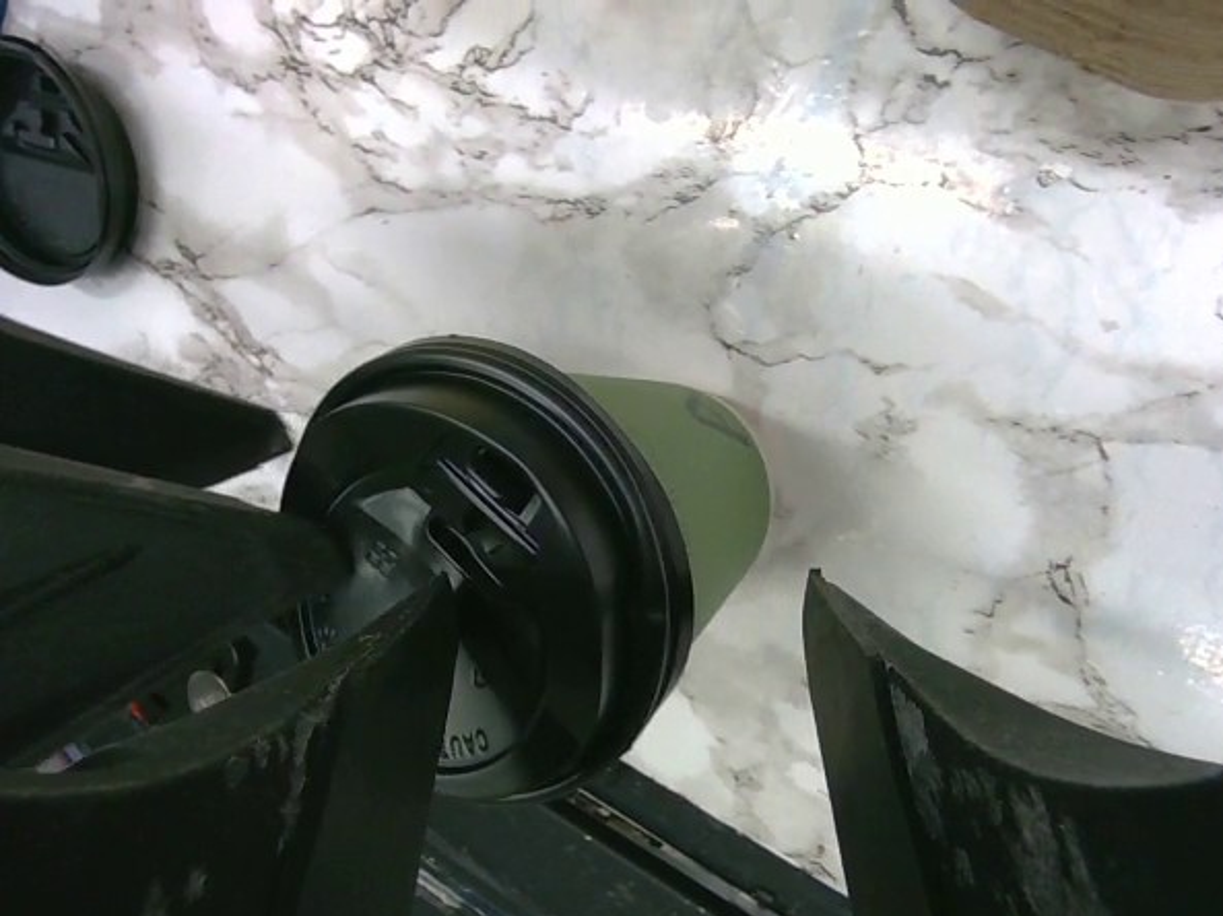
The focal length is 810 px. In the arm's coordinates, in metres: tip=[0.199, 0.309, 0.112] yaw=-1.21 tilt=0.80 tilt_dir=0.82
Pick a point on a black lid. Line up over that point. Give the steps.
Black lid: at (67, 153)
Going straight down, the gripper lands at: (632, 606)
Offset right in the image ≈ -0.298 m
Offset up in the image ≈ 0.131 m
Image right, in the arm's axes = (cos(yaw), sin(yaw)) = (cos(-1.21), sin(-1.21)) = (0.353, -0.936)
Image up, in the arm's axes = (-sin(yaw), cos(yaw)) = (0.936, 0.353)
Move = offset right · image right + offset up · image up = -0.298 · (0.353, -0.936) + 0.131 · (0.936, 0.353) = (0.017, 0.325) m
Target = tip + move = (0.199, 0.309) + (0.017, 0.325) = (0.216, 0.634) m
Distance to move = √(0.017² + 0.325²) = 0.325 m
Lined up before moving (within 0.02 m)? 0.325 ≥ 0.02, so no
